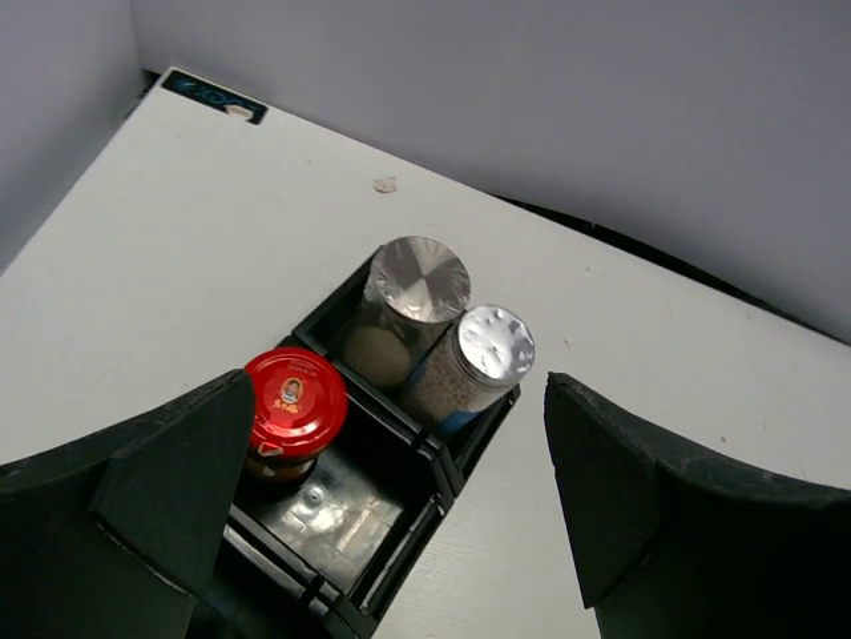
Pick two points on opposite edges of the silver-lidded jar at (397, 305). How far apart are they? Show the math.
Physical size ≈ 6.2 cm
Endpoints: (367, 280), (437, 339)
Size in pixels = √((437 - 367)² + (339 - 280)²) = 92 px
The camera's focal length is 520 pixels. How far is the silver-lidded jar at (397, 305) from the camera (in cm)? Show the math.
Depth = focal length × physical size / size in pixels = 520 × 6.2 / 92 = 35.0 cm
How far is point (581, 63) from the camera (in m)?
0.516
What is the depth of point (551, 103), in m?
0.558
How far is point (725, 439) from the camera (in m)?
0.573
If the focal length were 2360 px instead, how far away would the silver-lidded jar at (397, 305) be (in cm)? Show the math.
Depth = focal length × physical size / size in pixels = 2360 × 6.2 / 92 = 159.0 cm
